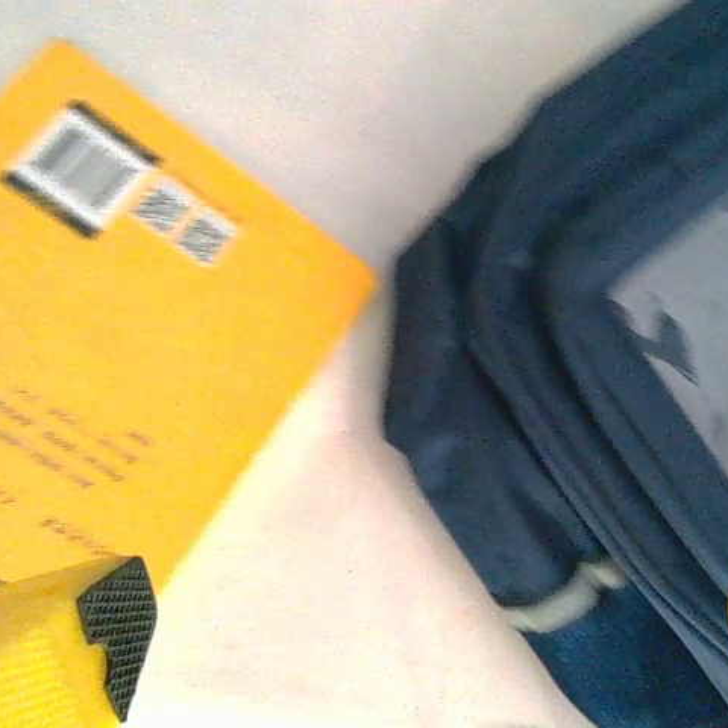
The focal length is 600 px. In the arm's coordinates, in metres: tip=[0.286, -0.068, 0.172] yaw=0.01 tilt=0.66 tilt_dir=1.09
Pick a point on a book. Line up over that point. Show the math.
Book: at (112, 304)
Going straight down, the gripper lands at: (311, 489)
Gap right in the picture ≈ -0.071 m
Gap up in the picture ≈ 0.068 m
Picture right, in the arm's axes = (cos(yaw), sin(yaw)) = (cos(0.01), sin(0.01)) = (1.000, 0.010)
Picture up, in the arm's axes = (-sin(yaw), cos(yaw)) = (-0.010, 1.000)
Move = gap right * picture right + gap up * picture up = -0.071 * (1.000, 0.010) + 0.068 * (-0.010, 1.000) = (-0.072, 0.067) m
New position = tip + move = (0.286, -0.068) + (-0.072, 0.067) = (0.214, -0.001) m
Distance to move = sqrt((-0.072)^2 + 0.067^2) = 0.098 m
Lined up before moving (within 0.02 m)? 0.098 >= 0.02, so no
